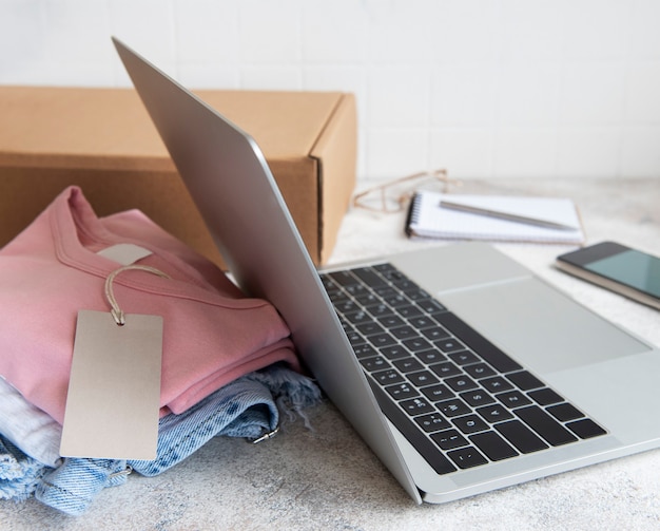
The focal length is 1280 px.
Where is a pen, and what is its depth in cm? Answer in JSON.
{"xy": [505, 215], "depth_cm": 109.5}
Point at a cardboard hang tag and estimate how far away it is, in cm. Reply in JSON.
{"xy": [115, 384], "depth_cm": 73.3}
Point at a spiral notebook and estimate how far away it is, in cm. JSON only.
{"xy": [495, 225], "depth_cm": 108.3}
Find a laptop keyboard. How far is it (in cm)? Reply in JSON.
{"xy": [446, 376], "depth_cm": 79.4}
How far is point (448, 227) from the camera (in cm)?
106.8
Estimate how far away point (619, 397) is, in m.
0.776
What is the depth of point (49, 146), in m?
0.986
